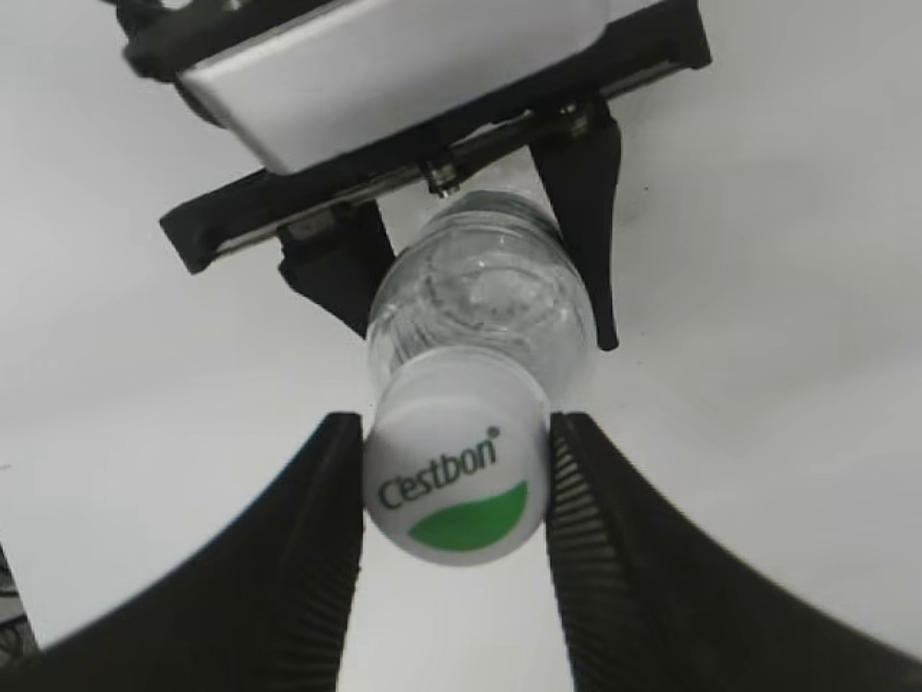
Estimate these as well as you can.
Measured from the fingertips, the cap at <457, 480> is 1.9 centimeters away.
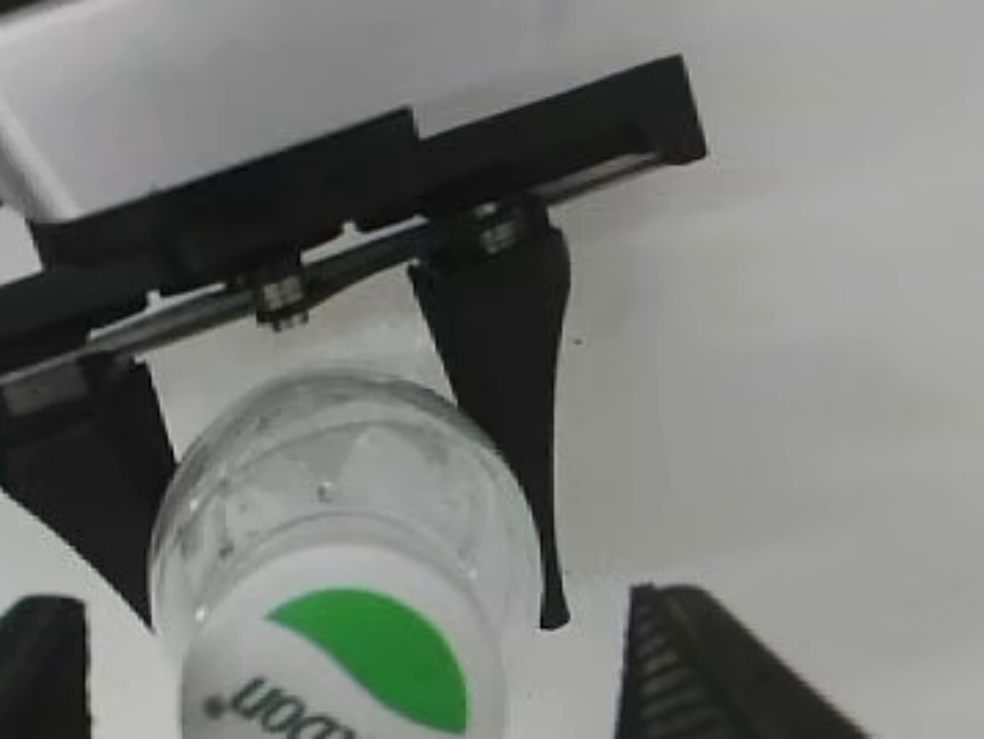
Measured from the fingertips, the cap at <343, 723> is 1.1 centimeters away.
